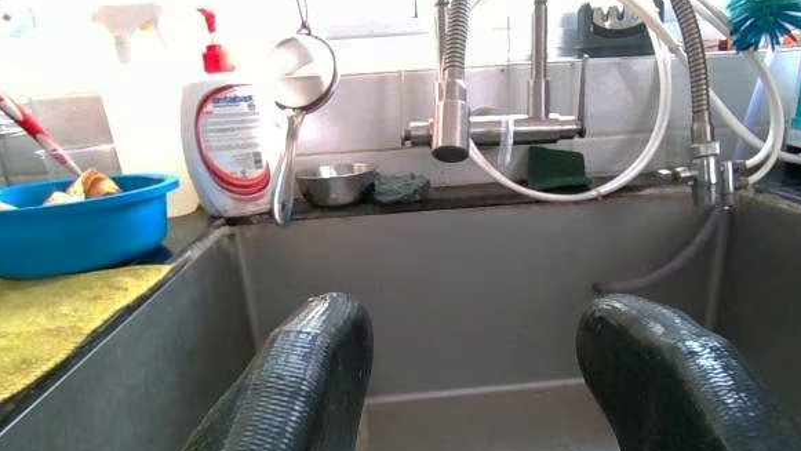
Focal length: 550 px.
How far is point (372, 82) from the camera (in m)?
0.578
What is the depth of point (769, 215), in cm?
51.4
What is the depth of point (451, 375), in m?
0.625
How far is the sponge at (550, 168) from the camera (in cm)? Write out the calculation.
Physical size ≈ 6.2 cm
Endpoints: (528, 168), (585, 168)
Size in pixels = 585 - 528 = 57 px
Depth = focal length * physical size / size in pixels = 550 * 6.2 / 57 = 59.8 cm
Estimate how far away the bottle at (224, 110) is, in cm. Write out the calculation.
Physical size ≈ 15.6 cm
Endpoints: (223, 51), (228, 216)
Size in pixels = sqrt((228 - 223)^2 + (216 - 51)^2) = 165 px
Depth = focal length * physical size / size in pixels = 550 * 15.6 / 165 = 52.0 cm
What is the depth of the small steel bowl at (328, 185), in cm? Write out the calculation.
Physical size ≈ 7.4 cm
Endpoints: (300, 188), (373, 182)
Size in pixels = sqrt((373 - 300)^2 + (188 - 182)^2) = 73 px
Depth = focal length * physical size / size in pixels = 550 * 7.4 / 73 = 55.8 cm
